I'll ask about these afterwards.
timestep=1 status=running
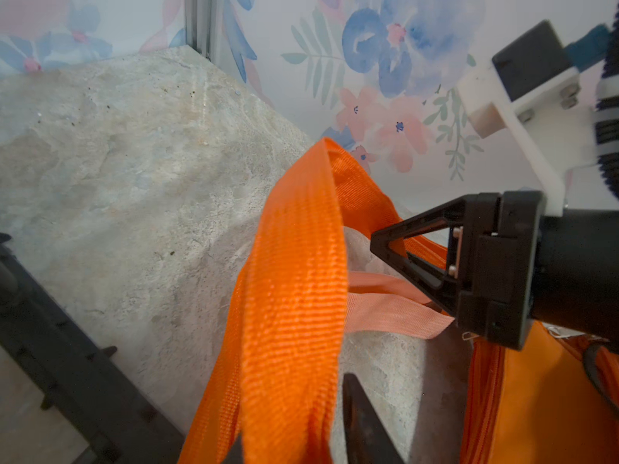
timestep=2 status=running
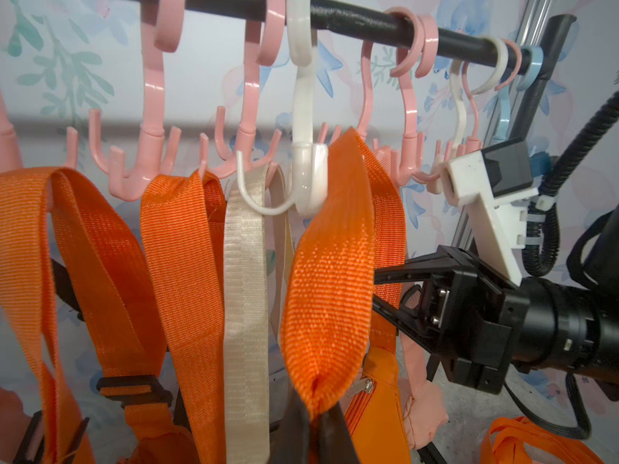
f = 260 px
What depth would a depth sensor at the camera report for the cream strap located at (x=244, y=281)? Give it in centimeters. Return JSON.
{"answer_cm": 17.9}
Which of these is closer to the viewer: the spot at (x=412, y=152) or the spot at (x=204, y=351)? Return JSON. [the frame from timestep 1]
{"answer": "spot at (x=204, y=351)"}
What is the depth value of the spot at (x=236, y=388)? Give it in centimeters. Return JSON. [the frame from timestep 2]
{"answer_cm": 18.5}
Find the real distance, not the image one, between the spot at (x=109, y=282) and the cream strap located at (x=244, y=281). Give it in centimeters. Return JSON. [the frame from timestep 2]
{"answer_cm": 8.4}
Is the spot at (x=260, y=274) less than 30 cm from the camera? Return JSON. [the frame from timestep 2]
{"answer": true}
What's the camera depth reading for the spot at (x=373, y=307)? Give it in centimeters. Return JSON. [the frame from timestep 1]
{"answer_cm": 21.3}
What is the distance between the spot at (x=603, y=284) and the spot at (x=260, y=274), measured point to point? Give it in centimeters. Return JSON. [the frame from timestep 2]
{"answer_cm": 22.4}
